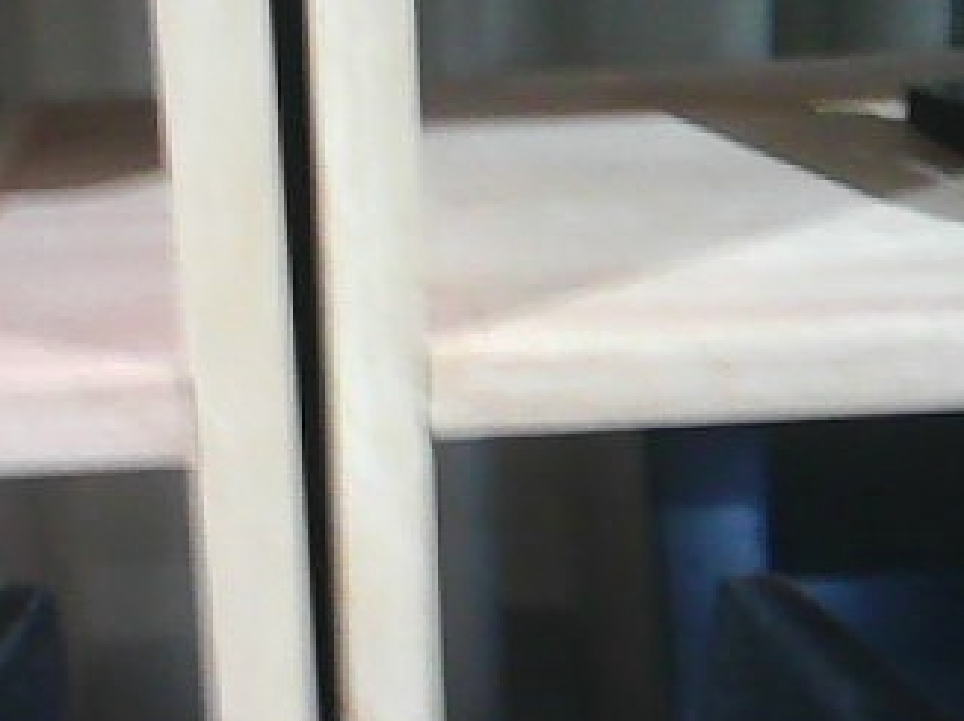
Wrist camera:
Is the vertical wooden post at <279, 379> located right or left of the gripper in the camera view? left
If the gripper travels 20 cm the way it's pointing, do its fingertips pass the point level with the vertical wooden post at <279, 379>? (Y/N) Y
